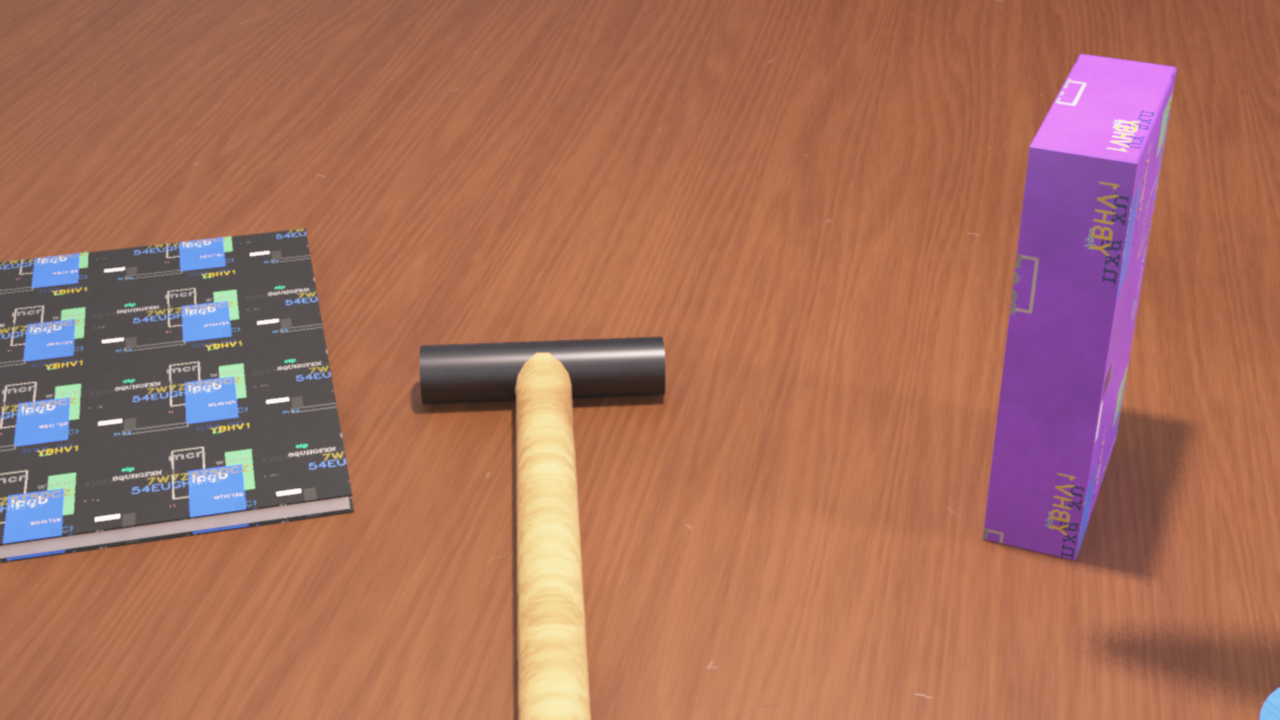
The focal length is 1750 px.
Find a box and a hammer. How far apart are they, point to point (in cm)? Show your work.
Box: at (1075, 300), depth ~ 64.3 cm
Hammer: at (546, 485), depth ~ 70.1 cm
Gap in the image plane ~ 21.0 cm
Depth gap = 70.1 - 64.3 = 5.8 cm
Total distance = sqrt(gap in the image plane**2 + depth gap**2) = sqrt(21.0**2 + 5.8**2) = 21.8 cm
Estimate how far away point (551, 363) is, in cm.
78.2
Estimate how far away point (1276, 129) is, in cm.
105.7
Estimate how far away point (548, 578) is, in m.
0.650
